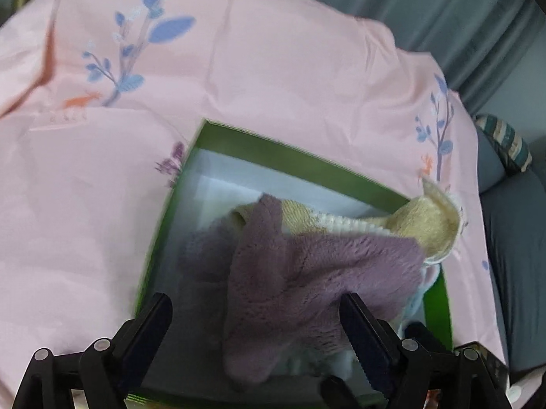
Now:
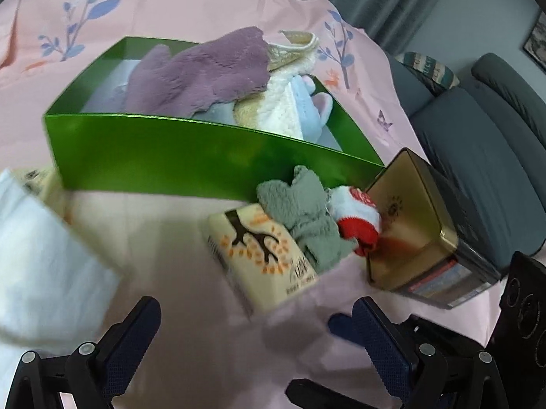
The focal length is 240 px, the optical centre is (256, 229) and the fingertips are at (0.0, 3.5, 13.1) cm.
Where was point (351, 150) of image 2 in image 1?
[433, 330]
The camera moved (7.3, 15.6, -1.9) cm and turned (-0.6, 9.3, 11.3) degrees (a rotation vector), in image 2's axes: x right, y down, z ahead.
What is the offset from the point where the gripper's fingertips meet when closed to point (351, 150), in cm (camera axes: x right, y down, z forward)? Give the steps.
Match in image 1: (433, 330)
Lens distortion: too large to triangulate
Depth ≈ 23.1 cm
Right of the camera ≈ 10.0 cm
Down from the camera ≈ -8.4 cm
Offset = (right, down, depth) - fingertips = (10.0, -8.4, 23.1) - (0.0, 3.5, 13.1) = (10.0, -11.9, 10.0) cm
Between the fingers? no
